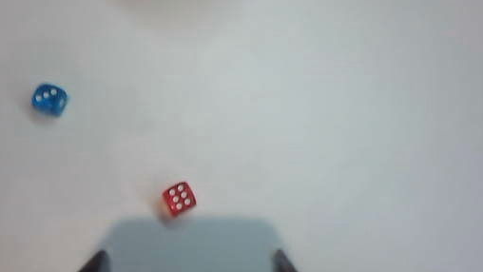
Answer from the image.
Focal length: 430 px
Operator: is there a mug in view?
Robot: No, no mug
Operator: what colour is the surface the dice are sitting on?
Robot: White or light grey
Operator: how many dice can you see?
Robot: There are two dice.
Operator: Before I do anything, I need to know how wide the red die at <177, 199> is. Give it in cm. Number only.
Robot: 1.2
